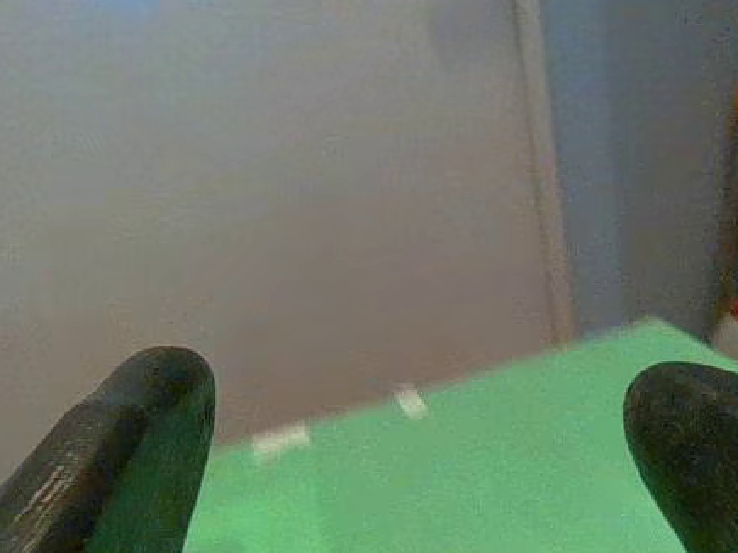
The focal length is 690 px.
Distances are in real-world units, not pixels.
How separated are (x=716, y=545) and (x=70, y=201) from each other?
88.5 cm

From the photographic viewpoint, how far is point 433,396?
0.59m

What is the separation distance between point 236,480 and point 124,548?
19.16 inches

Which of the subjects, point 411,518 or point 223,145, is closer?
point 411,518

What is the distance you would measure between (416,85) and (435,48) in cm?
5.3

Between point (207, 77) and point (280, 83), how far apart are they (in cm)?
8.9

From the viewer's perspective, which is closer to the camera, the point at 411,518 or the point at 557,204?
the point at 411,518

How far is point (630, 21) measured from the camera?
3.280ft

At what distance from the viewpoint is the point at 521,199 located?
1025 mm

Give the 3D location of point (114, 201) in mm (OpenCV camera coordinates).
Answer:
(-314, -92, 868)

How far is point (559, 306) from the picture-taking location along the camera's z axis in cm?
108.9

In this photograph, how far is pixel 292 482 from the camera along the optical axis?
510 millimetres

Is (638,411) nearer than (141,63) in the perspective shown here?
Yes

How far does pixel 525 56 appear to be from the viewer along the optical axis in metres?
0.97

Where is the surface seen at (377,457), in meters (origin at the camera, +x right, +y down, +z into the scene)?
(0.006, 0.138, 0.520)

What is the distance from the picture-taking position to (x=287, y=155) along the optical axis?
91.0cm

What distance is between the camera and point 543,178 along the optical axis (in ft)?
3.36

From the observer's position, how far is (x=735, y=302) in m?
1.11

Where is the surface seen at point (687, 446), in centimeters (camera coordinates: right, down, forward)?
(4.0, 2.1, 8.5)

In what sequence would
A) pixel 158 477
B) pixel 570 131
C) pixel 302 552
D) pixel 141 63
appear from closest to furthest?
pixel 158 477
pixel 302 552
pixel 141 63
pixel 570 131

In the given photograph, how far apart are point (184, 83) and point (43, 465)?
85.3 centimetres

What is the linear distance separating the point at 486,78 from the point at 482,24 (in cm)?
6.9

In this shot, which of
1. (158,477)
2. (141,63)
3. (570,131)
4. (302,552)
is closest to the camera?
(158,477)
